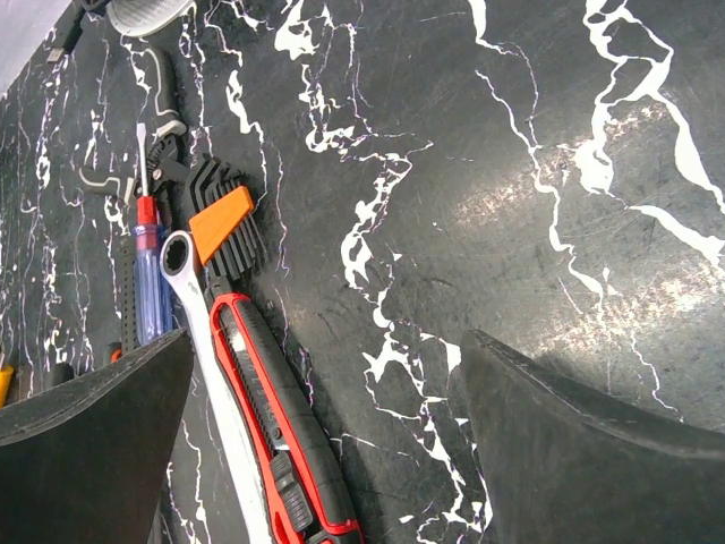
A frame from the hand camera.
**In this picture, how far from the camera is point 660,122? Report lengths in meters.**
0.177

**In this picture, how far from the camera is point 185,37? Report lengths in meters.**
0.360

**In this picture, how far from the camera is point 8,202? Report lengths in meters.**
0.492

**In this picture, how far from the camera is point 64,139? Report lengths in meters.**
0.443

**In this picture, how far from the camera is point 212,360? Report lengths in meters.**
0.265

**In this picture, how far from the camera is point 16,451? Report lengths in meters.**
0.063

